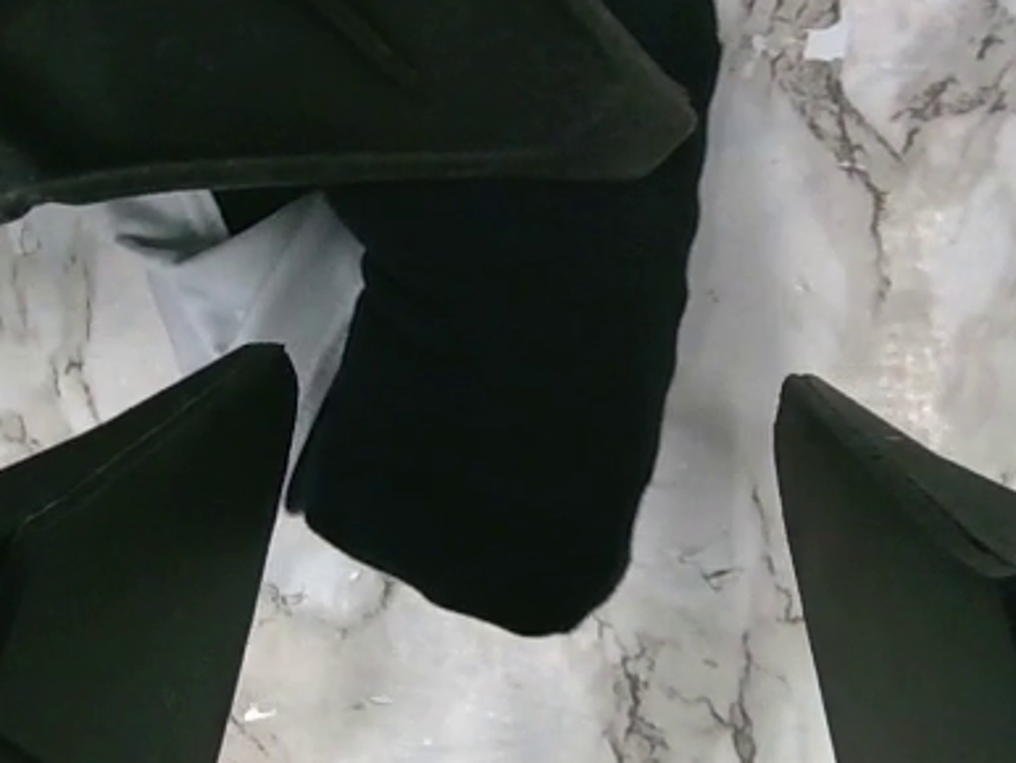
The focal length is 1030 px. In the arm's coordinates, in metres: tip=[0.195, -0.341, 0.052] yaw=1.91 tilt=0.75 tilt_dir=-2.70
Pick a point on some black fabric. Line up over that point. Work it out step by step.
Black fabric: at (477, 459)
Going straight down, the gripper lands at: (520, 389)
Gap right in the picture ≈ -0.006 m
Gap up in the picture ≈ -0.011 m
Picture right, in the arm's axes = (cos(yaw), sin(yaw)) = (cos(1.91), sin(1.91)) = (-0.333, 0.943)
Picture up, in the arm's axes = (-sin(yaw), cos(yaw)) = (-0.943, -0.333)
Move = gap right × picture right + gap up × picture up = -0.006 × (-0.333, 0.943) + (-0.011) × (-0.943, -0.333) = (0.012, -0.002) m
New position = tip + move = (0.195, -0.341) + (0.012, -0.002) = (0.207, -0.343) m
Distance to move = √(0.012² + (-0.002)²) = 0.012 m
Lined up already (within 0.02 m)? 0.012 < 0.02, so yes
